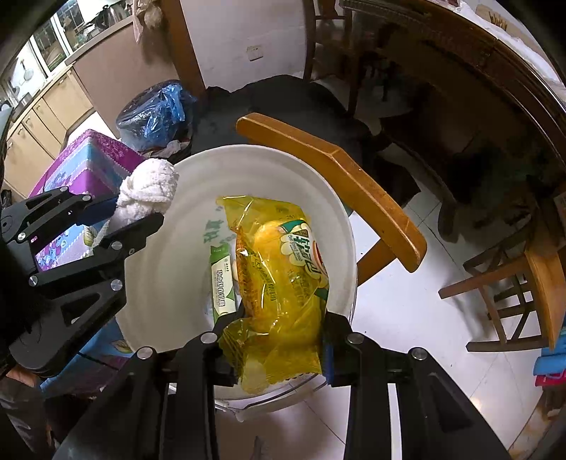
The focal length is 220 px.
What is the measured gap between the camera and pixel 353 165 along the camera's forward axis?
8.56 inches

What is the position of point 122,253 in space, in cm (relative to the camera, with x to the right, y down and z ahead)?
(-9.7, 0.7, 10.7)

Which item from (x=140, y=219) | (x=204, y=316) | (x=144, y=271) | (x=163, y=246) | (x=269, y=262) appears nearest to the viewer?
(x=269, y=262)

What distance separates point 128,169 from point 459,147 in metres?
1.187

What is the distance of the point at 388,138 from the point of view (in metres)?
0.787

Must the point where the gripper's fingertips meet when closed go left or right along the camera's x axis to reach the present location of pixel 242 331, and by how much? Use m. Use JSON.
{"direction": "left", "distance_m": 0.018}

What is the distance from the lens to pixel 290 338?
0.085m

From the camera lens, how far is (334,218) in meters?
0.213

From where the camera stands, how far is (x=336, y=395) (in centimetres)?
58.3

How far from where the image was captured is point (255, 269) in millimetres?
104

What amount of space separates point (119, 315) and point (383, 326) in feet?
2.459

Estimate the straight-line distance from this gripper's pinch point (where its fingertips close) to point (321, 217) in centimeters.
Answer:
13.4

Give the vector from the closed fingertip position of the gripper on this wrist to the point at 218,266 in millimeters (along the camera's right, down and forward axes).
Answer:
(-115, 7, 244)

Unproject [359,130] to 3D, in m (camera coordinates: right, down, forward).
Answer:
(0.322, -0.467, 0.795)

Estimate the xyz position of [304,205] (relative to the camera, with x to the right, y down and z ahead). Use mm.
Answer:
(26, -44, 260)

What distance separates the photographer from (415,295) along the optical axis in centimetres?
69.2

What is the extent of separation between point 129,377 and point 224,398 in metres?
0.111

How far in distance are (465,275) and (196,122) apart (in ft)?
4.445

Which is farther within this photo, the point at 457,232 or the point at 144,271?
the point at 457,232

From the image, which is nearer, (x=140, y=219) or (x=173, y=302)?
(x=140, y=219)

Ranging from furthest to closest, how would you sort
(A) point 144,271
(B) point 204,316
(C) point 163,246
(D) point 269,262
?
(B) point 204,316 > (C) point 163,246 > (A) point 144,271 > (D) point 269,262

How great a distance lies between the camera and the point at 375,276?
2.392ft

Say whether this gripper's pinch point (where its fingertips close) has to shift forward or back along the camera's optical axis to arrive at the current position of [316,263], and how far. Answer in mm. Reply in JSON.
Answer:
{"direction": "back", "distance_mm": 23}

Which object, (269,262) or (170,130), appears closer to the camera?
(269,262)

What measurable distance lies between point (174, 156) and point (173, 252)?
82.3cm

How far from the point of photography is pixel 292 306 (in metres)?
0.092
